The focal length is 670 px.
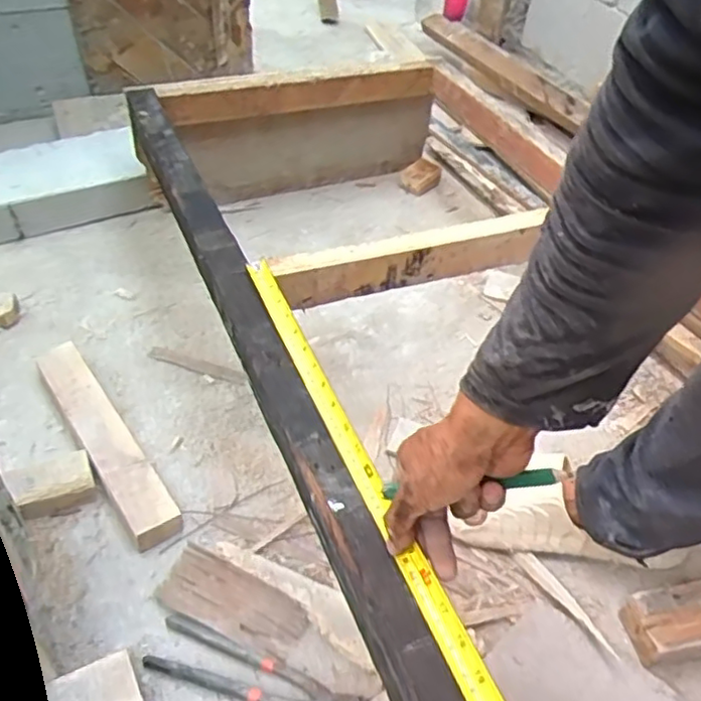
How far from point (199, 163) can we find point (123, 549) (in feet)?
2.48

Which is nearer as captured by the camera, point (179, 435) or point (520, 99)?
point (179, 435)

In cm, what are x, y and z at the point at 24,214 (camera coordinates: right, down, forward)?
(-60.1, -25.2, 122.8)

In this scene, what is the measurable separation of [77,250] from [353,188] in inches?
22.19

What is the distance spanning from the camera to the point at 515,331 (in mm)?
395

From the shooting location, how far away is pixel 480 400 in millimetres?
429

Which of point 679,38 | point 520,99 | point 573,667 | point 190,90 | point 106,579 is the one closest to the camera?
point 679,38

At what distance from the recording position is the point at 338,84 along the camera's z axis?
1.23 meters

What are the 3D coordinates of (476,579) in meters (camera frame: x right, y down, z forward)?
(0.148, 0.269, 0.782)

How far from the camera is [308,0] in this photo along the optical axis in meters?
2.31

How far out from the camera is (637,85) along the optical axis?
293 millimetres

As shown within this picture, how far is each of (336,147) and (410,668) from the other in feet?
3.58

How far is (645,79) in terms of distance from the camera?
28.8cm

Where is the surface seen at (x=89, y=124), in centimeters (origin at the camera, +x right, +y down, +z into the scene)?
(-62.4, -54.0, 159.1)

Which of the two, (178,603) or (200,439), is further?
(200,439)

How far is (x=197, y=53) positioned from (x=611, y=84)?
1.53 m

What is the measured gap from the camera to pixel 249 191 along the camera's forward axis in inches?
53.54

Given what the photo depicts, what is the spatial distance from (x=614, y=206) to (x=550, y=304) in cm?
6.7

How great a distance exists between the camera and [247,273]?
75.3 cm

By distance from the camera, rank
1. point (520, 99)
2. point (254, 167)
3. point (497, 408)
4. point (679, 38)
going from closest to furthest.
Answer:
point (679, 38), point (497, 408), point (254, 167), point (520, 99)

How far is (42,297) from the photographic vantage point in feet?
3.71

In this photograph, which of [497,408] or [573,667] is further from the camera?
[573,667]

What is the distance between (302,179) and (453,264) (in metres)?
0.62
